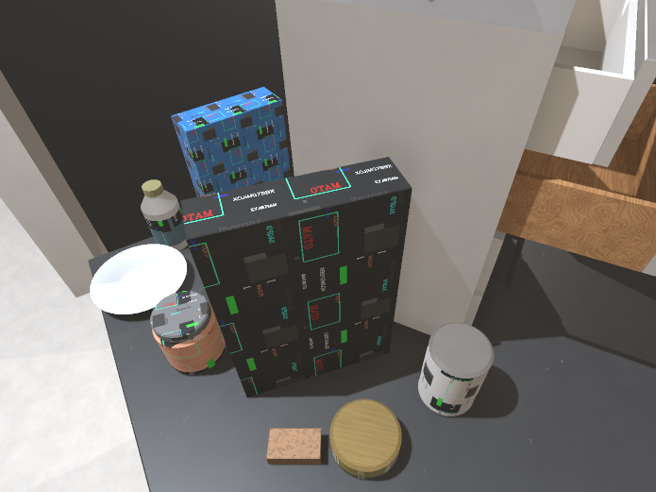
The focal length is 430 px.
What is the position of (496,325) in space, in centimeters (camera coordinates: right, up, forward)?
(25.3, -11.9, 62.9)

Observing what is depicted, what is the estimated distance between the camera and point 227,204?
1.263 ft

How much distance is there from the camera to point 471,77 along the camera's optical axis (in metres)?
0.36

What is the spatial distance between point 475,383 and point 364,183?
0.26 m

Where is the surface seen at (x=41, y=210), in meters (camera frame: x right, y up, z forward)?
(-0.898, 0.111, 1.364)

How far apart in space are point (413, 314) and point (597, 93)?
1.187 ft

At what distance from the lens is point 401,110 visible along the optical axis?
0.41 m

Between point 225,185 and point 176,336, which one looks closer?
point 176,336

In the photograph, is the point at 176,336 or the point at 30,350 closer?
the point at 176,336

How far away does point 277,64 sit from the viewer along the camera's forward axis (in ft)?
3.50

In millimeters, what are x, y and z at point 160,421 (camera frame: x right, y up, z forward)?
(-214, -225, 545)

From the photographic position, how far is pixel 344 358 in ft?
1.88

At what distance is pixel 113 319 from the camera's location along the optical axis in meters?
0.66

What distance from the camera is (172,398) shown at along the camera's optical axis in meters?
0.57

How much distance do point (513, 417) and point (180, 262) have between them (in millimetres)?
551

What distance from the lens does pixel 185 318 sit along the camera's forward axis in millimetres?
543

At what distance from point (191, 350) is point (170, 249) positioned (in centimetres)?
24.9

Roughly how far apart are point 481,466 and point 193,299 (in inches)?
16.29

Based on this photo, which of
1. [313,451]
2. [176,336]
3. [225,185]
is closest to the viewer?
[313,451]

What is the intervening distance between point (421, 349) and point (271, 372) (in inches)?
8.55

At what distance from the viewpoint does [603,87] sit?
331 mm

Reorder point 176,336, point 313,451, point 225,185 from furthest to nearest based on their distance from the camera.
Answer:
1. point 225,185
2. point 176,336
3. point 313,451
